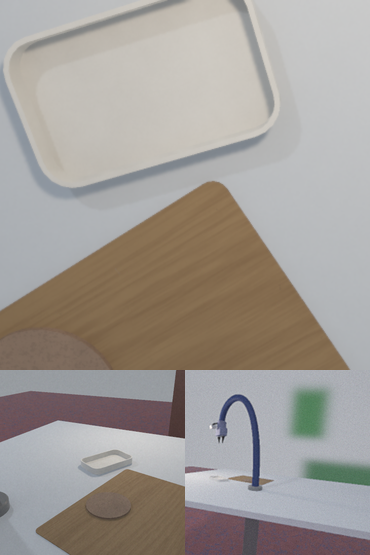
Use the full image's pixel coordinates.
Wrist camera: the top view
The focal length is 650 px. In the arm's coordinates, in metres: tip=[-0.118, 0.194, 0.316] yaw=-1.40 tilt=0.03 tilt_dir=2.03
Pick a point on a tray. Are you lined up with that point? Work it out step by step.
Tray: at (142, 86)
Spot straight below the gripper: (279, 114)
Gap right in the picture ≈ -0.080 m
Gap up in the picture ≈ 0.016 m
Picture right, in the arm's axes = (cos(yaw), sin(yaw)) = (cos(-1.40), sin(-1.40)) = (0.170, -0.985)
Picture up, in the arm's axes = (-sin(yaw), cos(yaw)) = (0.985, 0.170)
Move = gap right · picture right + gap up · picture up = -0.080 · (0.170, -0.985) + 0.016 · (0.985, 0.170) = (0.002, 0.082) m
Target = tip + move = (-0.118, 0.194) + (0.002, 0.082) = (-0.116, 0.276) m
Distance to move = √(0.002² + 0.082²) = 0.082 m
Lined up (within 0.02 m)? 0.082 ≥ 0.02, so no
